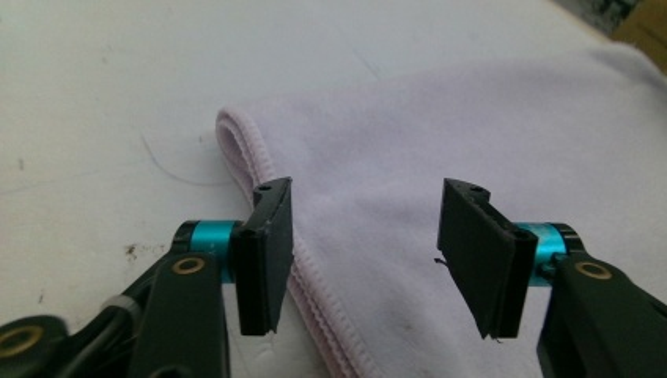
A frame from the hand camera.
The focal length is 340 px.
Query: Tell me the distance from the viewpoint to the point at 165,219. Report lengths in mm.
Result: 131
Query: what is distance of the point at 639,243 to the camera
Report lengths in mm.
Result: 192
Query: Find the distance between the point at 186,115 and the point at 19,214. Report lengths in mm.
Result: 75
